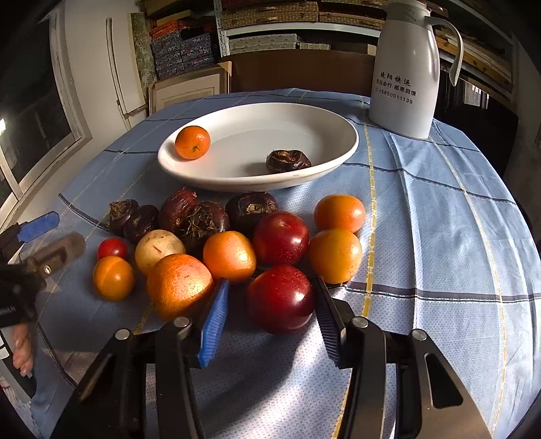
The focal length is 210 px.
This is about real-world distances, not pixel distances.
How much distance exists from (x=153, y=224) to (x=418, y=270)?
0.229 meters

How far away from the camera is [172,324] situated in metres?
0.072

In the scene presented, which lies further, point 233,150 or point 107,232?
point 233,150

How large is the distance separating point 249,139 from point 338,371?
289mm

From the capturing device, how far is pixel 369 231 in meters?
0.164

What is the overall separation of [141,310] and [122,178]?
24.7cm

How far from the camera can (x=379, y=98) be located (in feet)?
0.967

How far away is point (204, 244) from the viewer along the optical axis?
146 millimetres

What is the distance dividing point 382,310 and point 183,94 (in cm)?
144.2

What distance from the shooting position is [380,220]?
0.173 m

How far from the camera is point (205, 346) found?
0.225ft

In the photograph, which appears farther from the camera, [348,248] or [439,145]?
[439,145]

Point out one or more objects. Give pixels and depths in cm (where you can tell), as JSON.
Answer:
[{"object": "white thermos jug", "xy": [407, 68]}, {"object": "dark water chestnut", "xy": [288, 160]}, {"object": "white plate", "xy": [338, 149]}, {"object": "blue checked cloth", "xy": [440, 236], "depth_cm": 15.3}]

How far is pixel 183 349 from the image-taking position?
62 millimetres

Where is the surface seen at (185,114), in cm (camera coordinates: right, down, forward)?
(-22.7, -30.3, 45.1)

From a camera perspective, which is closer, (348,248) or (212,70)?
(348,248)

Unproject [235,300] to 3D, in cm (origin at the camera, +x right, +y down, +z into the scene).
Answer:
(-2.5, 4.8, 13.5)

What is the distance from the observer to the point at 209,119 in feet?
1.001
